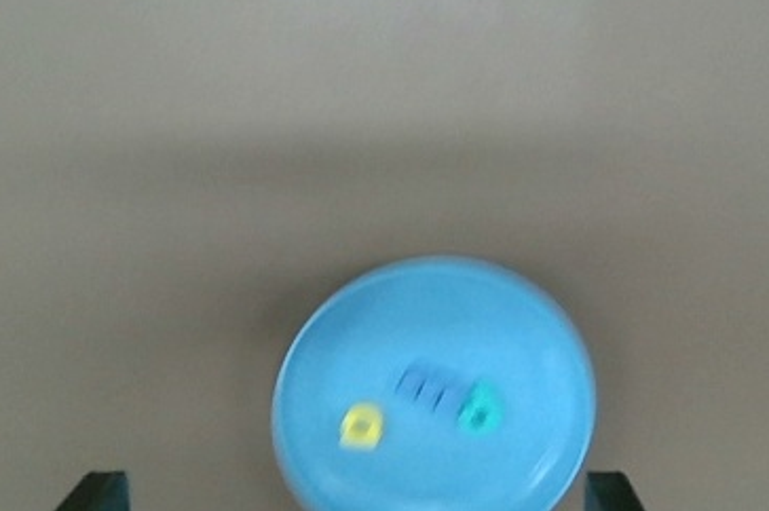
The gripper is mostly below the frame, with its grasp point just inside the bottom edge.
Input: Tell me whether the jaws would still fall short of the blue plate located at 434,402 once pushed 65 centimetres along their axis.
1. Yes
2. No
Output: 2
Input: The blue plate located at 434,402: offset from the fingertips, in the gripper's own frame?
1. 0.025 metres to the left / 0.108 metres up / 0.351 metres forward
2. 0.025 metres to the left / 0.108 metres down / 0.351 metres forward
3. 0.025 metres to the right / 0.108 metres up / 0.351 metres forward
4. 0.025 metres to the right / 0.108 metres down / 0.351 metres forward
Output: 4
